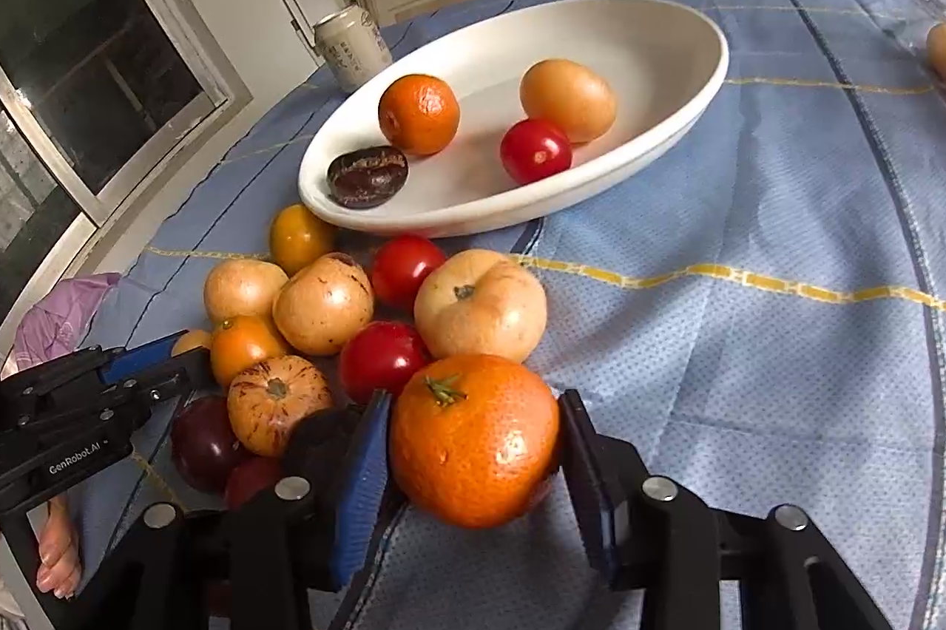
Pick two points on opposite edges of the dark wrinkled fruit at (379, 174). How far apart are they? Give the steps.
Physical span ≈ 4.2 cm
Edge pixels: (329, 187), (407, 168)
Span in pixels = sqrt((407 - 329)^2 + (187 - 168)^2) = 80 px
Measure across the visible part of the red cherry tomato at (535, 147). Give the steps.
Physical span ≈ 2.9 cm
Edge pixels: (502, 160), (566, 137)
Span in pixels = sqrt((566 - 502)^2 + (160 - 137)^2) = 68 px
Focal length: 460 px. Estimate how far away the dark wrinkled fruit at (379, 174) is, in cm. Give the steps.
Depth = focal length * physical span / span in pixels = 460 * 4.2 / 80 = 24.1 cm
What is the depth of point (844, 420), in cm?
9.4
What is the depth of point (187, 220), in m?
0.430
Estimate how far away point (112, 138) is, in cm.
98.4
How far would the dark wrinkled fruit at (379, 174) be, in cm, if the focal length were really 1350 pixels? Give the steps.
Depth = focal length * physical span / span in pixels = 1350 * 4.2 / 80 = 70.9 cm
